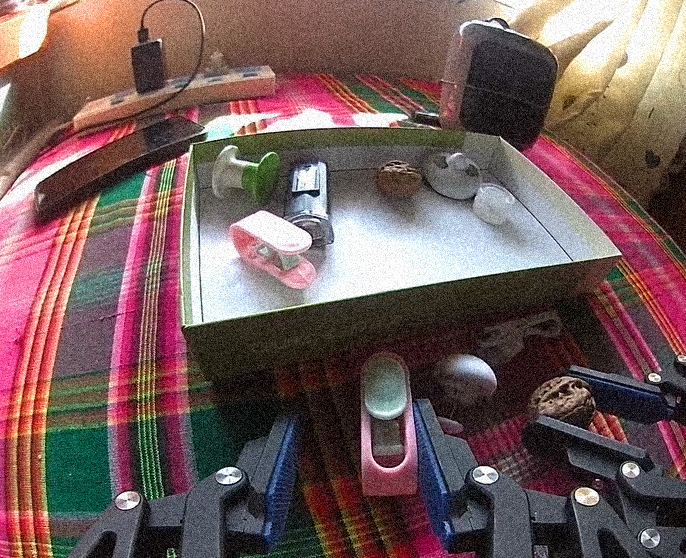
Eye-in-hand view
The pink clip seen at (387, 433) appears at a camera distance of 10.3 cm.
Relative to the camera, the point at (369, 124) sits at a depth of 32.1 cm.
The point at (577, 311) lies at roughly 17.7 cm from the camera.
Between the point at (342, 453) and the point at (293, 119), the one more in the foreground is the point at (342, 453).
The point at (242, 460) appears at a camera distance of 8.2 cm.
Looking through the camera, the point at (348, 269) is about 17.5 cm away.
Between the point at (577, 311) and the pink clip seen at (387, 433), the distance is 15.3 cm.
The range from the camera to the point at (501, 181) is 26.4 cm.
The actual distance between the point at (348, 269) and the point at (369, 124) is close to 21.0 cm.
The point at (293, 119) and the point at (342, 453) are 29.7 cm apart.
